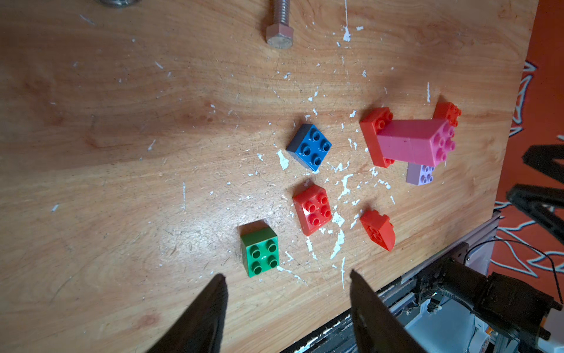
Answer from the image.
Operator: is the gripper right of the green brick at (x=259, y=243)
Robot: yes
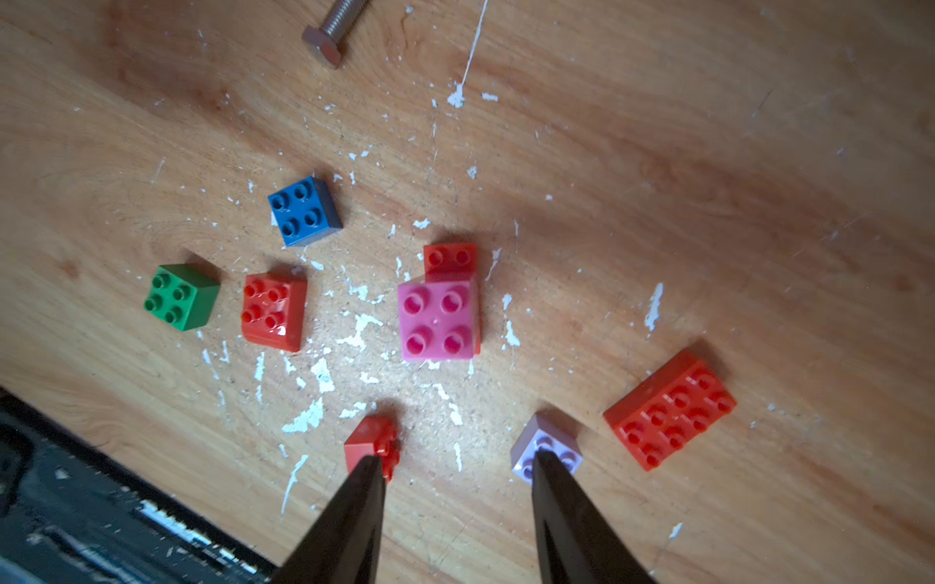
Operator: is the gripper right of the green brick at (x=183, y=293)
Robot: yes
